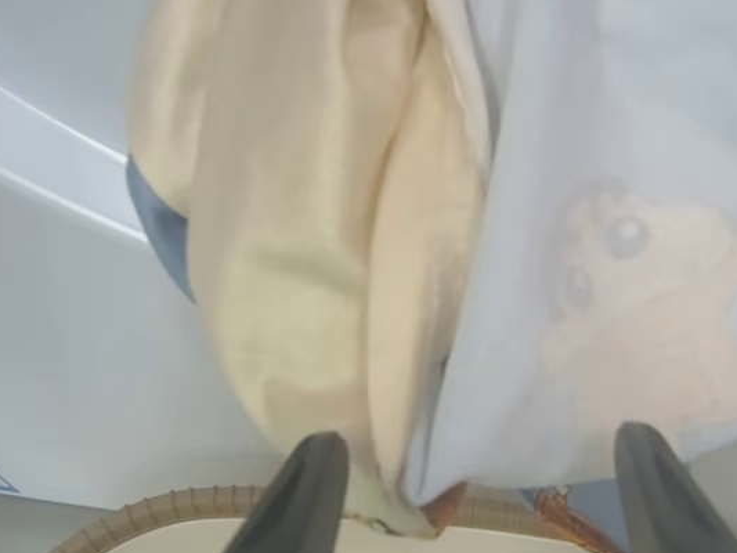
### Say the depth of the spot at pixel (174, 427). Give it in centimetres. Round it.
28 cm.

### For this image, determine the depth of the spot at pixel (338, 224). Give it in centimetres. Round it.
9 cm.

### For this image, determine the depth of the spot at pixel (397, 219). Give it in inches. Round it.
3 in.

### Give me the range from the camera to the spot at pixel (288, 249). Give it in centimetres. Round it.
9 cm.

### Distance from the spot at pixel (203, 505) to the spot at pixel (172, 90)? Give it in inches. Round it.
7 in.

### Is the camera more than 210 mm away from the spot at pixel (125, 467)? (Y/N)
Y.

